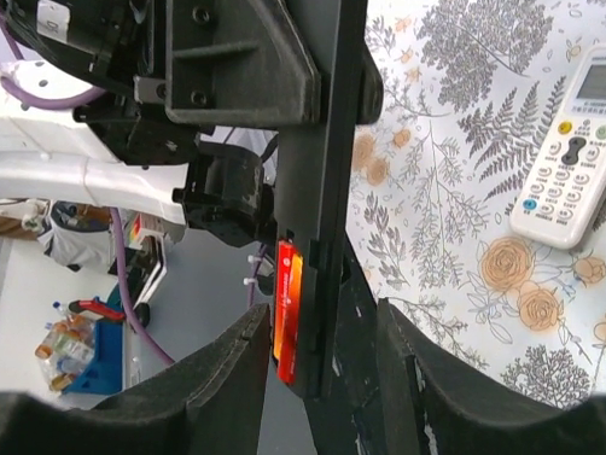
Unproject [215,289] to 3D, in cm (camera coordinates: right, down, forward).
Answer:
(-12.3, 8.7, 67.3)

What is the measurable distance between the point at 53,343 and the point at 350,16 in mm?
2456

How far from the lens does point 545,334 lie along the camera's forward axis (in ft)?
0.941

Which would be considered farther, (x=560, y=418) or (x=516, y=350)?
(x=516, y=350)

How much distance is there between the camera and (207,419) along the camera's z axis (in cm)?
7.0

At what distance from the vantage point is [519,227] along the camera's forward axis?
0.983 ft

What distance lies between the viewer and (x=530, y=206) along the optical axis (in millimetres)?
296

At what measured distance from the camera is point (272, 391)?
19.53 inches

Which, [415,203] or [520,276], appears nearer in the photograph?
[520,276]

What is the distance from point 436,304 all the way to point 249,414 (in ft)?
0.924

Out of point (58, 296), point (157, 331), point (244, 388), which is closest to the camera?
point (244, 388)

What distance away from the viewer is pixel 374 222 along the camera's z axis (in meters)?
0.446

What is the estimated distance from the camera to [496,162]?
1.166ft

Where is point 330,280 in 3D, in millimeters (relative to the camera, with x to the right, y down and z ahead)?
(8, 16, 139)

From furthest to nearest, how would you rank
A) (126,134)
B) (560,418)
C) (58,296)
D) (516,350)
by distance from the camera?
(58,296) > (126,134) > (516,350) > (560,418)

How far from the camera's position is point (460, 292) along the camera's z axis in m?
0.346

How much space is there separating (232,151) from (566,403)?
0.334 m

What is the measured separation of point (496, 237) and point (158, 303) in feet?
2.122

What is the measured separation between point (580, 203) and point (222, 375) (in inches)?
10.27

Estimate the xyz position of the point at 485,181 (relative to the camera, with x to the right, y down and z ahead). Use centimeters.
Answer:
(14.0, -3.5, 35.8)

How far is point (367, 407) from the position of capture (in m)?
0.387

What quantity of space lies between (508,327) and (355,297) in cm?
16.1

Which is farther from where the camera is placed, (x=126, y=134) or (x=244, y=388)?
(x=126, y=134)
